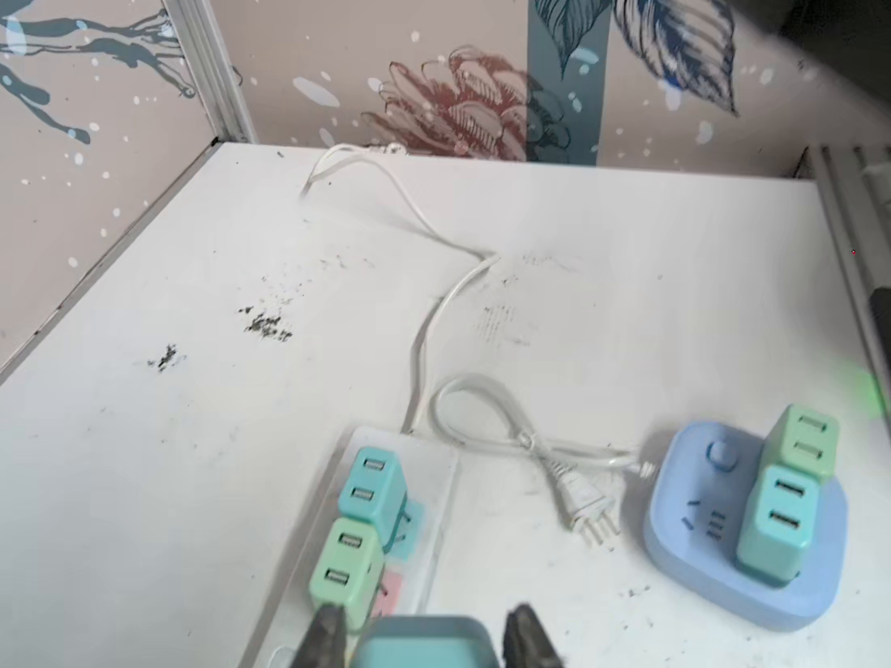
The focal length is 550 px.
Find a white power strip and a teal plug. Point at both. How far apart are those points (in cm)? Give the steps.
White power strip: at (430, 461), depth ≈ 36.4 cm
Teal plug: at (781, 505), depth ≈ 27.4 cm
Difference across the image ≈ 17.5 cm
Depth difference = 36.4 - 27.4 = 9.0 cm
Straight-line distance = √(difference across the image² + depth difference²) = √(17.5² + 9.0²) = 19.7 cm
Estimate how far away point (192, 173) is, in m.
0.74
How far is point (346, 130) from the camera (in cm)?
75.1
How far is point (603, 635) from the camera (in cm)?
31.3
